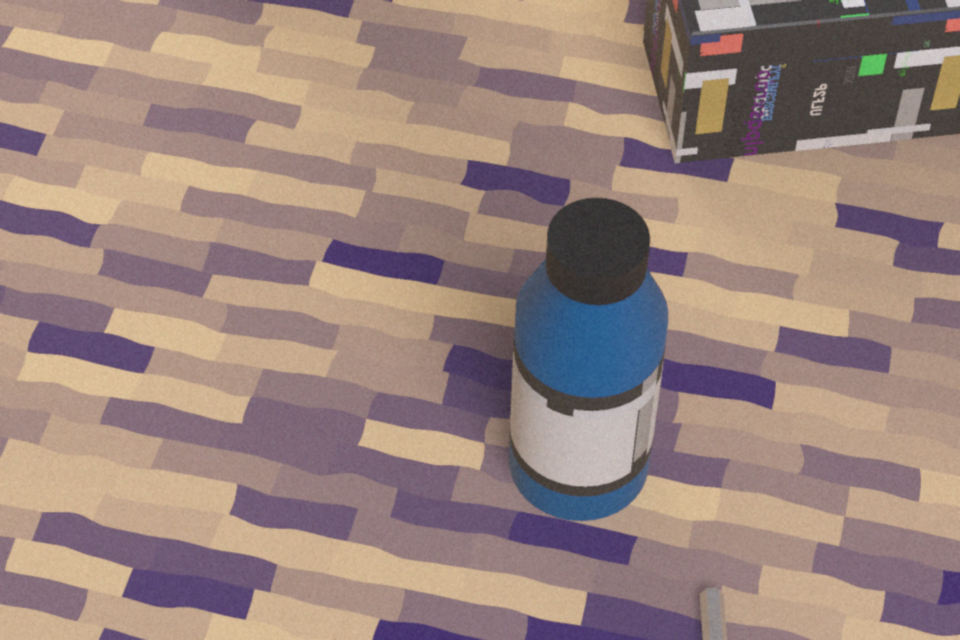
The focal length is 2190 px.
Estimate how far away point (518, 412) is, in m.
0.688
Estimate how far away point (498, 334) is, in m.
0.759
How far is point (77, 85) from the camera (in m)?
0.827
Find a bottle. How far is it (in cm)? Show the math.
Location: (587, 364)
Edge pixels: (513, 350), (662, 368)
Size in the image = sqrt((662 - 513)^2 + (368 - 350)^2) = 150 px
True size: about 4.6 cm
Distance from the camera = focal length * true size / size in the image = 2190 * 4.6 / 150 = 67.2 cm
